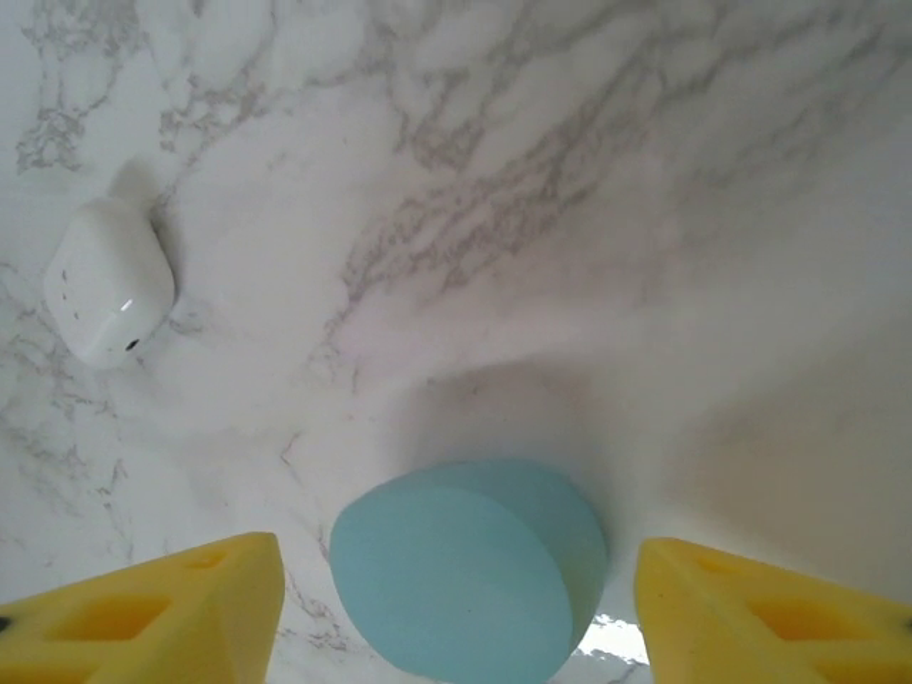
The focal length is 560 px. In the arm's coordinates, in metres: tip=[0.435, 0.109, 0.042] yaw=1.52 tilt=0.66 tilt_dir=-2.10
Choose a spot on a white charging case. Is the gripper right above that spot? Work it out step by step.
White charging case: pixel (109, 281)
Spot straight below the gripper: (478, 545)
Error right in the image ≈ -0.138 m
Error up in the image ≈ 0.042 m
Image right, in the arm's axes = (cos(yaw), sin(yaw)) = (cos(1.52), sin(1.52)) = (0.051, 0.999)
Image up, in the arm's axes = (-sin(yaw), cos(yaw)) = (-0.999, 0.051)
Move = error right * image right + error up * image up = -0.138 * (0.051, 0.999) + 0.042 * (-0.999, 0.051) = (-0.049, -0.136) m
Goal = tip + move = (0.435, 0.109) + (-0.049, -0.136) = (0.386, -0.027) m
Length of the move = sqrt((-0.049)^2 + (-0.136)^2) = 0.145 m
Lined up (within 0.02 m)? 0.145 >= 0.02, so no
